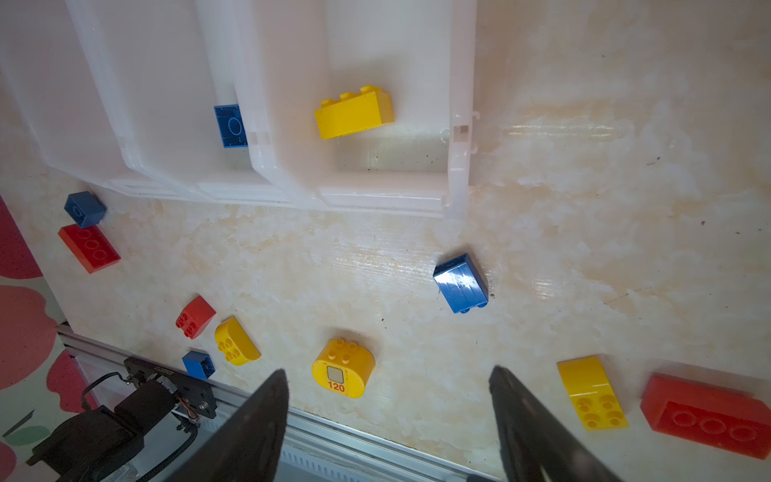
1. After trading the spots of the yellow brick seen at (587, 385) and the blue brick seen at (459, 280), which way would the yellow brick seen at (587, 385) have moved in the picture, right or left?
left
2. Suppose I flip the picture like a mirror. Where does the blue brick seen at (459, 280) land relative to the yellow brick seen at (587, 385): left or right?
right
